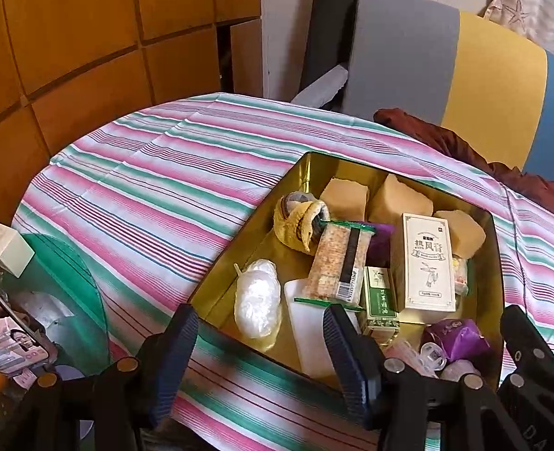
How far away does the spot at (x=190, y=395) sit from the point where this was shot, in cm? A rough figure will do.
21 centimeters
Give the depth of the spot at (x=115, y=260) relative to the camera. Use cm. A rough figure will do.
31 centimeters
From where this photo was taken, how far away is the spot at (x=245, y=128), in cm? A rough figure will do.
54 centimeters
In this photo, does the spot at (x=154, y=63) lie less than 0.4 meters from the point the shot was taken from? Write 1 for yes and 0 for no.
0
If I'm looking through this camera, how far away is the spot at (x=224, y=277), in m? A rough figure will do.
0.27 meters
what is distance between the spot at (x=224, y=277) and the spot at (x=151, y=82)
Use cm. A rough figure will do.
76 centimeters
